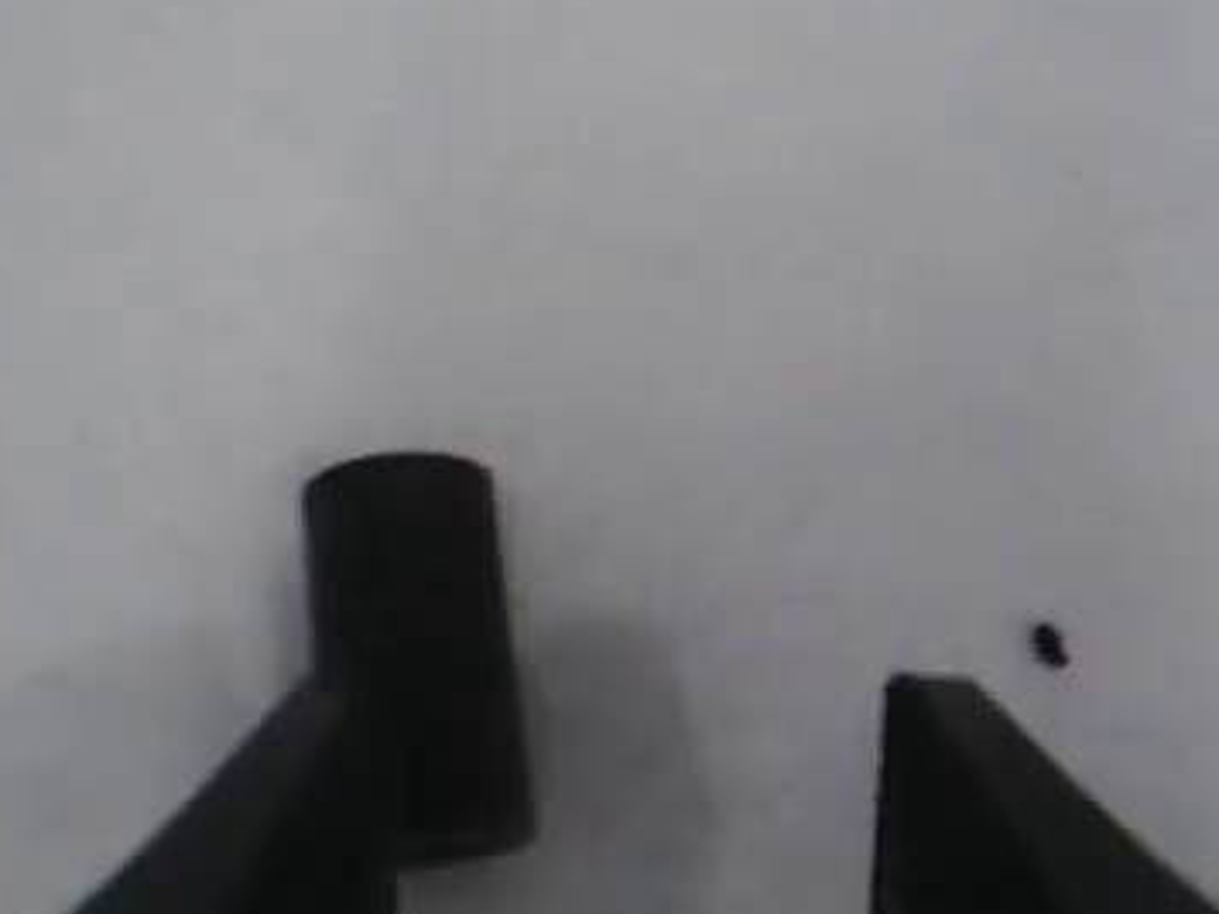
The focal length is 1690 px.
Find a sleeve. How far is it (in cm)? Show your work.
Pixel: (419, 641)
Endpoints: (387, 453), (442, 864)
Apparent span = √((442 - 387)² + (864 - 453)²) = 415 px
Physical span ≈ 3.4 cm
Distance = focal length × physical span / apparent span = 1690 × 3.4 / 415 = 13.8 cm
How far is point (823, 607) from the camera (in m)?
0.156
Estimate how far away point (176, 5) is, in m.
0.174
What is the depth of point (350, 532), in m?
0.144
